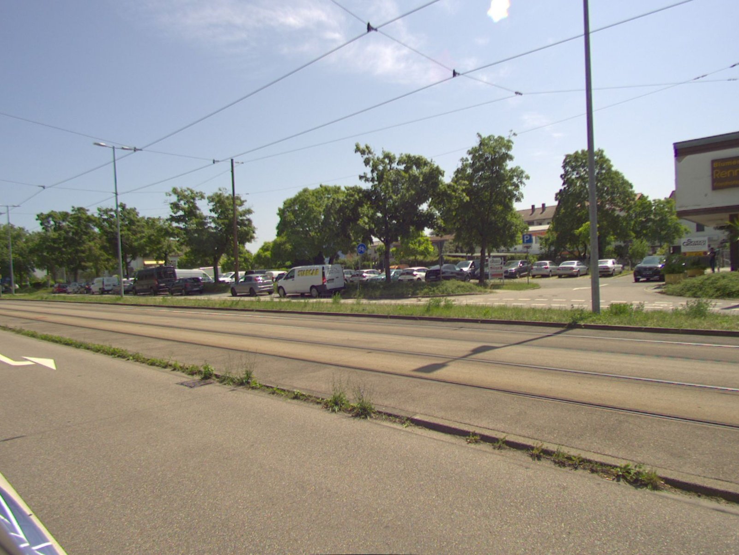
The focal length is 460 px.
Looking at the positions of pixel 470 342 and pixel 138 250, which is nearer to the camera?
pixel 470 342

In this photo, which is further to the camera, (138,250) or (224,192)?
(138,250)

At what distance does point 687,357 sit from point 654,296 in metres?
13.9

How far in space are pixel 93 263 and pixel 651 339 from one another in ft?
219

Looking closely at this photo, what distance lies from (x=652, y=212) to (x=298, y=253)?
50.0 m

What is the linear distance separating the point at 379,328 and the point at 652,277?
2272 cm

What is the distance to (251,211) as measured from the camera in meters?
39.8

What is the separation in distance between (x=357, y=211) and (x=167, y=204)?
830 inches

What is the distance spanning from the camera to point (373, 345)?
957 cm

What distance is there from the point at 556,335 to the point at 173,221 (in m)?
39.0

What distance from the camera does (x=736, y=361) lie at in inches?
259

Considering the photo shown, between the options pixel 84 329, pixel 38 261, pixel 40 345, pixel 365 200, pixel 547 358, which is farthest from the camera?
pixel 38 261

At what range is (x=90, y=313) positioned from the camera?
2512cm

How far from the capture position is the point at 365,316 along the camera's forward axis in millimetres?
14238

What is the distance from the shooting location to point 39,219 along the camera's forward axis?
213ft

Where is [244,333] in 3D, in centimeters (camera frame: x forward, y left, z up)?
(1273, 347, -149)

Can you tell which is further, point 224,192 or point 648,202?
point 648,202

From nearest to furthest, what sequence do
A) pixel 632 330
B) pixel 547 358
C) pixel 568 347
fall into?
pixel 547 358, pixel 568 347, pixel 632 330

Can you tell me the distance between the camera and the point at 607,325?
9.73 metres

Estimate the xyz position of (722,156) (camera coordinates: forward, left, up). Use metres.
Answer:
(22.13, -16.96, 5.66)

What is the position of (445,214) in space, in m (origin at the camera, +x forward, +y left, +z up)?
(30.63, -5.03, 4.07)

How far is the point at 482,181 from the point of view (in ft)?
102

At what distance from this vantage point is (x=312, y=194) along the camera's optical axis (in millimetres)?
67076
